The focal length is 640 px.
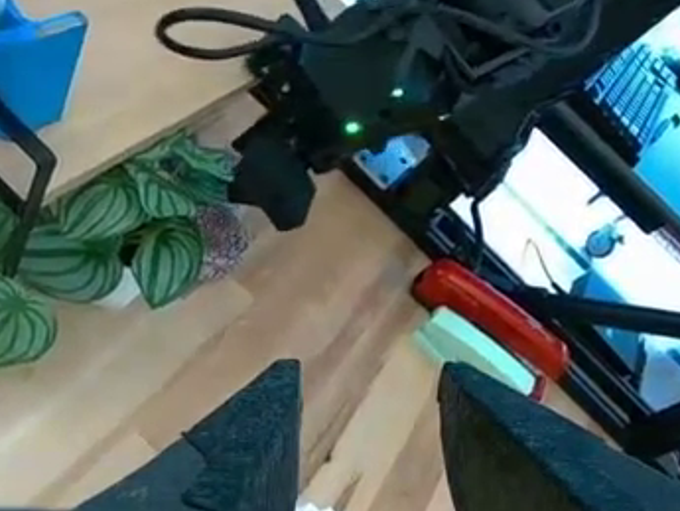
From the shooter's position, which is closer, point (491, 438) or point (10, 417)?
point (491, 438)

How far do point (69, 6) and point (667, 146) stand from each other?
106.0cm

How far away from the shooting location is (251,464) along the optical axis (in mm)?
67

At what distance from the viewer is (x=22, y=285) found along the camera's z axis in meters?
0.347

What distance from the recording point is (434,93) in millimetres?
414

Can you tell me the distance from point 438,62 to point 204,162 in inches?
6.39

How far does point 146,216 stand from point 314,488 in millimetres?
247

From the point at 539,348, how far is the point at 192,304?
34.7cm

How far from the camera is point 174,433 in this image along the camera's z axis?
1.443ft

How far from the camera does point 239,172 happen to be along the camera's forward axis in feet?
1.442

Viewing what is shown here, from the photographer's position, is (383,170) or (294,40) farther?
(383,170)

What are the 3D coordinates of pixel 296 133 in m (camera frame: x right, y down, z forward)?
(-0.032, -0.087, 0.458)

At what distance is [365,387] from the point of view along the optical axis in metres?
0.565

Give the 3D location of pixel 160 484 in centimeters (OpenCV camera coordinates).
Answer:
(-1.8, 2.3, 6.2)

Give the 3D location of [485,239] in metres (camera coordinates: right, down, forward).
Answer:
(0.173, -0.018, 0.779)

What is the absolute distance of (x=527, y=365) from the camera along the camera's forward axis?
0.643 meters

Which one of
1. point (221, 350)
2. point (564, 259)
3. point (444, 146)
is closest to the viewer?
point (221, 350)

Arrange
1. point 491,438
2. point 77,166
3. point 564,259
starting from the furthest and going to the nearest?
1. point 564,259
2. point 77,166
3. point 491,438

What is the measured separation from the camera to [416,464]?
21.59 inches

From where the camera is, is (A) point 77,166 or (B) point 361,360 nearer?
(A) point 77,166

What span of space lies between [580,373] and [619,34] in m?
0.366

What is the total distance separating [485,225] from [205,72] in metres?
0.464

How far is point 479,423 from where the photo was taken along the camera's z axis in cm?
7.9
